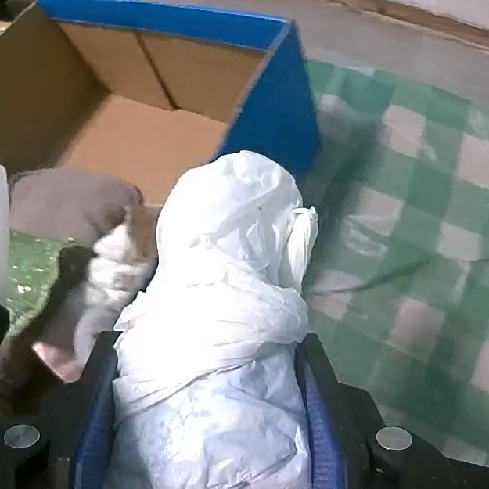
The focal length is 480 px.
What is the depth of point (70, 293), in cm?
27.5
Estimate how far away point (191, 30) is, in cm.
27.5
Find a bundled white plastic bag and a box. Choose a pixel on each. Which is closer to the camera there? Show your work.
Bundled white plastic bag: pixel (212, 444), depth ≈ 8.2 cm
Box: pixel (138, 91), depth ≈ 38.2 cm
Compare the depths: 8.2 < 38.2
Answer: bundled white plastic bag
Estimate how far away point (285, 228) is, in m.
0.114
